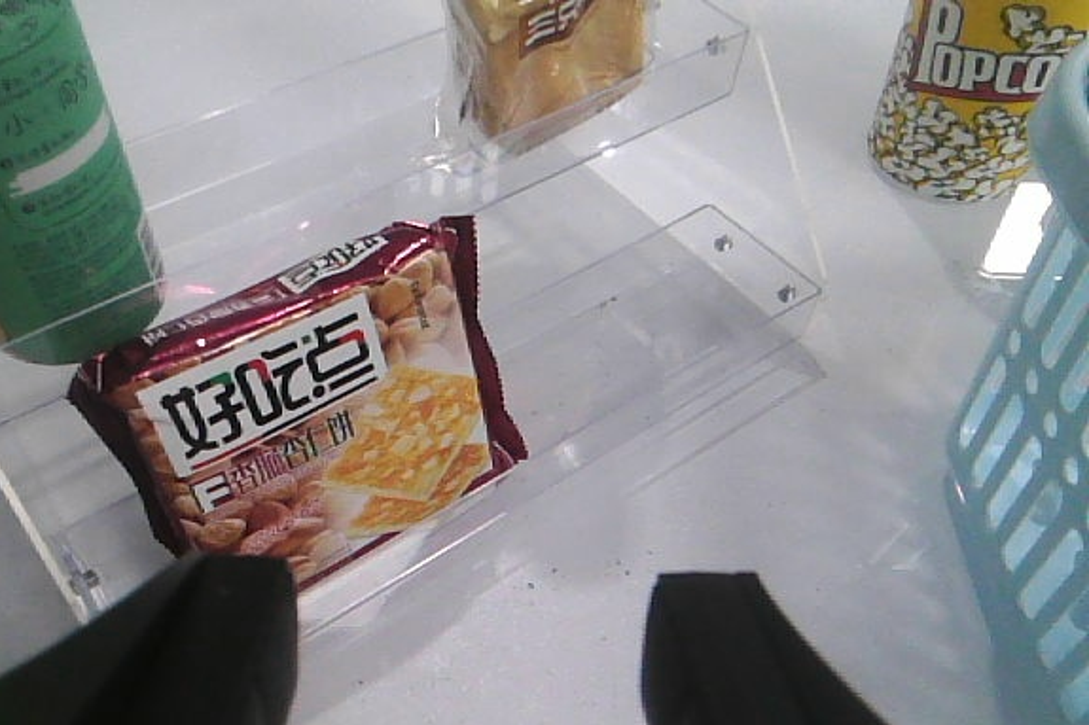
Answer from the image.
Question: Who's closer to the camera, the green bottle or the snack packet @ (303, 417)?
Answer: green bottle

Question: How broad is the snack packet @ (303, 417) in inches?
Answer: 5.4

